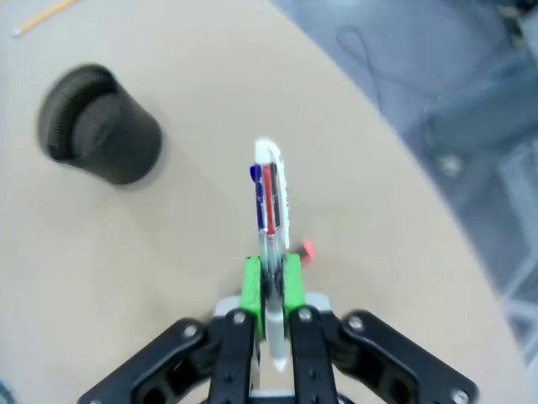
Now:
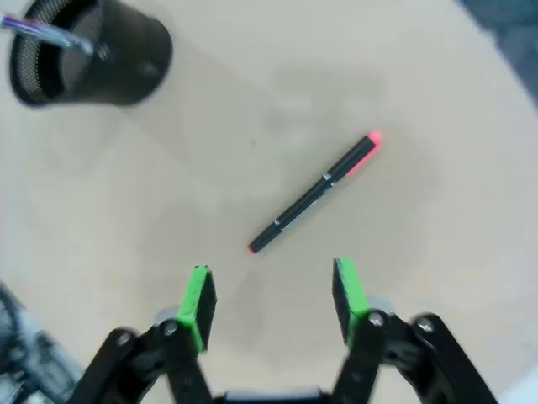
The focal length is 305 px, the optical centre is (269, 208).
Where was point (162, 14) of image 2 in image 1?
[160, 115]
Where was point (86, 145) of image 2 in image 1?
[77, 208]
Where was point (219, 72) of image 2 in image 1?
[196, 175]
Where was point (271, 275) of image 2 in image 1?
hidden
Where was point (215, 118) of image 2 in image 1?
[187, 211]
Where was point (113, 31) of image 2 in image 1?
[126, 122]
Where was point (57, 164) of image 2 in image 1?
[48, 217]
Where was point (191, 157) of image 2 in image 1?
[161, 239]
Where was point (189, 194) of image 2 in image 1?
[154, 269]
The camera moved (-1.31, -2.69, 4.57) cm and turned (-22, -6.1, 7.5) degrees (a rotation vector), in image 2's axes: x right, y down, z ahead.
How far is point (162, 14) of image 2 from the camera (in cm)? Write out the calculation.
In image 1: (160, 115)
Lens distortion: too large to triangulate
Estimated depth ≈ 20.0 cm
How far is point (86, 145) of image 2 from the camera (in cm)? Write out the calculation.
In image 1: (77, 208)
Lens distortion: too large to triangulate
Estimated depth ≈ 23.6 cm
